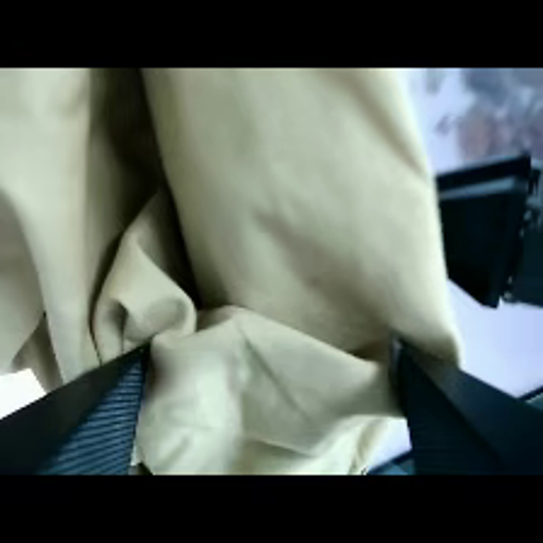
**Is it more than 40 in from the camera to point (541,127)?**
No

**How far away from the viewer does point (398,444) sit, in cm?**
~39.9 cm

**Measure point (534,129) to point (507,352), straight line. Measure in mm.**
~162 mm

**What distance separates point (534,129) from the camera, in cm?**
~40.7 cm

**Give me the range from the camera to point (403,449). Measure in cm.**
~40.2 cm

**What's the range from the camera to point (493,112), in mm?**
~385 mm

